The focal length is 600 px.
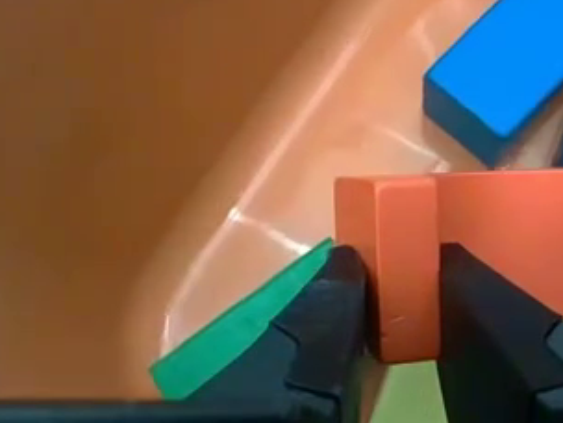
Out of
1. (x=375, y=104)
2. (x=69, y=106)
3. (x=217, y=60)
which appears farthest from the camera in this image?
(x=375, y=104)

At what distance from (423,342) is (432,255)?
1.4 cm

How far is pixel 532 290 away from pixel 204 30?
111 mm

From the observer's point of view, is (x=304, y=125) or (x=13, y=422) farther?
(x=304, y=125)

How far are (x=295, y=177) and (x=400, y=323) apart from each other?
0.110 m

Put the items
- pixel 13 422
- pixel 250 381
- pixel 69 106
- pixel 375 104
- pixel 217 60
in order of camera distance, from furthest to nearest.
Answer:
pixel 375 104 → pixel 217 60 → pixel 69 106 → pixel 250 381 → pixel 13 422

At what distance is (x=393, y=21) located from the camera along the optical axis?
0.204 meters

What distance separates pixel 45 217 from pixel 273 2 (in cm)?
8.9

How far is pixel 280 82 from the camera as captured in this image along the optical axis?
0.668 feet

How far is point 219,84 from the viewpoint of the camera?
0.184m

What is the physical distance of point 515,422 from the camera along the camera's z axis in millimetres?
63

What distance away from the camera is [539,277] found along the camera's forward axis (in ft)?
0.351

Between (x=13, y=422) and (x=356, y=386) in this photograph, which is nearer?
(x=13, y=422)

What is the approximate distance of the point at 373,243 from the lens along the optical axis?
0.099 metres

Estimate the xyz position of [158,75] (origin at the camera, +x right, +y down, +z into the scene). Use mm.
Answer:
(-33, -37, 164)

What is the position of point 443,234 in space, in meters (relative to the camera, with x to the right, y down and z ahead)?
(0.030, 0.004, 0.108)

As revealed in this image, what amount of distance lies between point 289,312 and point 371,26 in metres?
0.151

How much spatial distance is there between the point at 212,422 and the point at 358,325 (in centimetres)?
4.5

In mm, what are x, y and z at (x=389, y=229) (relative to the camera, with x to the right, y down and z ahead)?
(18, 3, 97)

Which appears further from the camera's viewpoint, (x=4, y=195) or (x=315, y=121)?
(x=315, y=121)

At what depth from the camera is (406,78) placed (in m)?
0.199

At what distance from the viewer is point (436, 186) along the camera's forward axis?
10.7 centimetres

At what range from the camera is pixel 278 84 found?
0.668 ft
